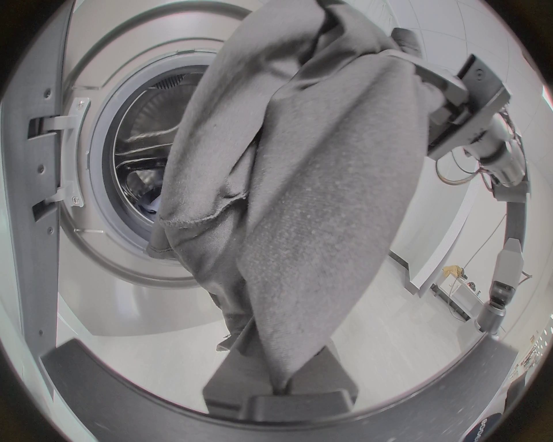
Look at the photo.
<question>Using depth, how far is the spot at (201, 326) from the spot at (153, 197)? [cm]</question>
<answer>42 cm.</answer>
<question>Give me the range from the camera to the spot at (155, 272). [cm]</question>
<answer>21 cm.</answer>
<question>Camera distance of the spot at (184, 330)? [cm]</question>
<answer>34 cm.</answer>
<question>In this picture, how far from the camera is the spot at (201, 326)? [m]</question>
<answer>0.38 m.</answer>
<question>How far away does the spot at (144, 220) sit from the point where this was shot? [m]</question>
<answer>0.22 m.</answer>
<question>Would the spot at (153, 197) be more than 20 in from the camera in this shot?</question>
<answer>No.</answer>
